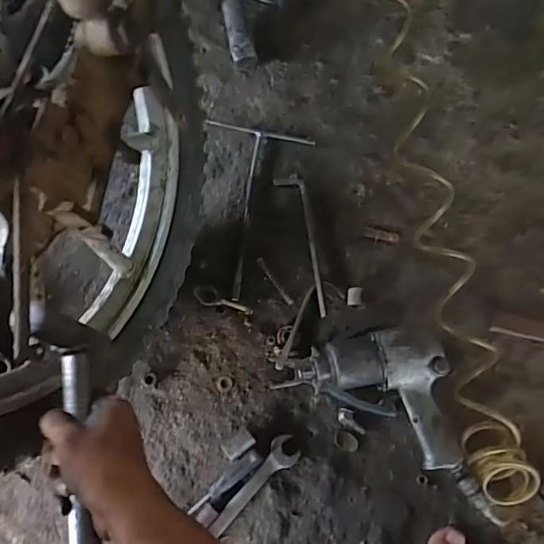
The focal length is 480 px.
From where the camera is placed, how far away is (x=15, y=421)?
17.44 inches

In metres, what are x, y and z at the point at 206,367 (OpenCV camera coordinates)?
(-0.090, 0.130, 0.656)

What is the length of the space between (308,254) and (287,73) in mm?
352

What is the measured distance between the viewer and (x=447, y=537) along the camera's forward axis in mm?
567

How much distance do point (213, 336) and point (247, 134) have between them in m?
0.34

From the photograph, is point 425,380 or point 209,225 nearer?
point 425,380

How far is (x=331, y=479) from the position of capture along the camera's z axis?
0.61 meters

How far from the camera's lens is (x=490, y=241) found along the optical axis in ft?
2.43

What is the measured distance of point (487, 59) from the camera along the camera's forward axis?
2.880 feet

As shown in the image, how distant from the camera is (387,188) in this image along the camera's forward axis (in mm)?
767

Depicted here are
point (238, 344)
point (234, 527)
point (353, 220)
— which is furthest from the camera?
point (353, 220)

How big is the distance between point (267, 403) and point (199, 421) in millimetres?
93

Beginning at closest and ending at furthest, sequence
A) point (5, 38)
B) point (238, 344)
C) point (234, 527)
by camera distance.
1. point (5, 38)
2. point (234, 527)
3. point (238, 344)

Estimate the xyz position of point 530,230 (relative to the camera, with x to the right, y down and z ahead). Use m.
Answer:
(0.402, -0.065, 0.747)

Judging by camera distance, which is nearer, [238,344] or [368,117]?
[238,344]

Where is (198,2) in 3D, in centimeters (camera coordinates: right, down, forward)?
(-13.3, -48.8, 87.2)

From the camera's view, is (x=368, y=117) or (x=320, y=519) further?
(x=368, y=117)

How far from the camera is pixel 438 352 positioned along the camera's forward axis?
0.60 metres

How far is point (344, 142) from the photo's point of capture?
78.9cm

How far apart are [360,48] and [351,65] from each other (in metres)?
0.04

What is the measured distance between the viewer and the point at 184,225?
2.122 ft

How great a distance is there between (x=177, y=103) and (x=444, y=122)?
0.47 metres
